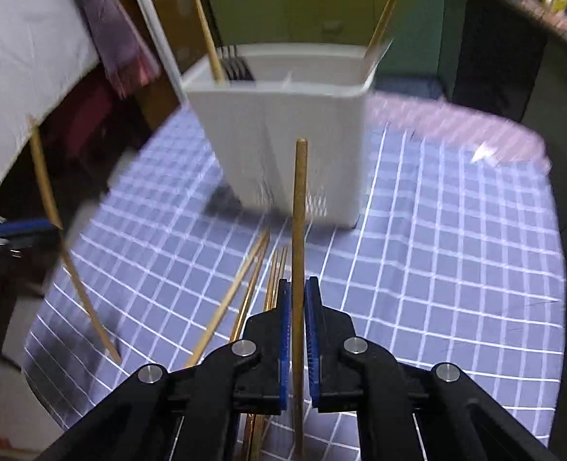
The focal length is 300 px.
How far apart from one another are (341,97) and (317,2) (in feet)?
5.077

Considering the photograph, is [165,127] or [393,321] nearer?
[393,321]

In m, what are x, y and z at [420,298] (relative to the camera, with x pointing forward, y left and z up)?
(0.242, -0.122, -0.062)

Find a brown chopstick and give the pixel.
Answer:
[299,208]

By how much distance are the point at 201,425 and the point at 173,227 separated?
30.9 centimetres

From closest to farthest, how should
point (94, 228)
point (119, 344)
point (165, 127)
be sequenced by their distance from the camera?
point (119, 344) → point (94, 228) → point (165, 127)

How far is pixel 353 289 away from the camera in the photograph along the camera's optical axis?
259 millimetres

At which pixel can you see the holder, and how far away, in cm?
[286, 130], 20.9 cm

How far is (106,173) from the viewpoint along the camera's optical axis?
147.7 centimetres

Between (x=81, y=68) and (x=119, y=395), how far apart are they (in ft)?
4.422

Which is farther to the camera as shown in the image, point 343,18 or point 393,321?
point 343,18

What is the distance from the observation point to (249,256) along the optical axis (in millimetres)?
295

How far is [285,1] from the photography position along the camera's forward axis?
4.049ft

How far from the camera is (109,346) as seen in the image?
246 mm

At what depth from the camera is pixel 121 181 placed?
409mm

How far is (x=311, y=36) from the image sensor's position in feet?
4.663

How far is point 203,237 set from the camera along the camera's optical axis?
1.055ft

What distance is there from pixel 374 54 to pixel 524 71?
37.33 inches

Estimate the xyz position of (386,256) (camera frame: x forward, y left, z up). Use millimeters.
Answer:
(270, -97, -25)
